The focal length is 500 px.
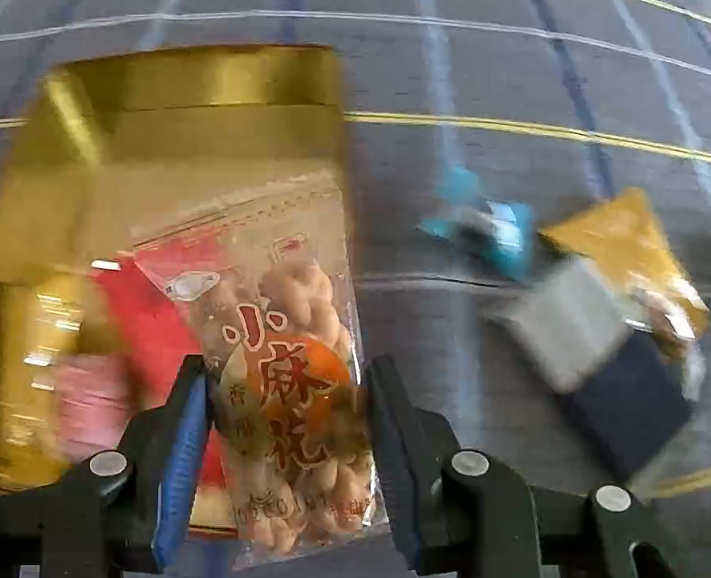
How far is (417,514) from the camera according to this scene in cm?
7.4

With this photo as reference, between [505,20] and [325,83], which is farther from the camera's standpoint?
[505,20]

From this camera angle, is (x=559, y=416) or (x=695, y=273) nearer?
(x=559, y=416)

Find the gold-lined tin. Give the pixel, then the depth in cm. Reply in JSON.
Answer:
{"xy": [164, 116], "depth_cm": 27.5}

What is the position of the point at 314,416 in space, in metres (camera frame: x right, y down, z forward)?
(-0.008, 0.028, 0.107)

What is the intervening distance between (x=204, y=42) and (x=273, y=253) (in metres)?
0.269

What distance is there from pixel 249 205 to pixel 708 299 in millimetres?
280

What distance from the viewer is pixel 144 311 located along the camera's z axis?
0.612 feet

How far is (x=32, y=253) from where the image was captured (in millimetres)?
229

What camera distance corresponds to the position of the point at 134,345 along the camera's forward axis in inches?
7.09

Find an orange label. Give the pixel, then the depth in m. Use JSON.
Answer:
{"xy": [283, 356], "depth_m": 0.107}

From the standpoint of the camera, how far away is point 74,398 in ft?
0.592

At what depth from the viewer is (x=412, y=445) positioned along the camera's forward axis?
8.7cm

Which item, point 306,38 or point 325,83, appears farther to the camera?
point 306,38

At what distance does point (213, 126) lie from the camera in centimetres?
27.4

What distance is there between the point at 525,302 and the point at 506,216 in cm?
4.4

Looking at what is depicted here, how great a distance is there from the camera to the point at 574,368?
21.2 centimetres

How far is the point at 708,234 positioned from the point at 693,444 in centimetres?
13.9

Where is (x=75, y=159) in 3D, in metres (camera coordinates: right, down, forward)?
(-0.170, -0.078, 0.260)
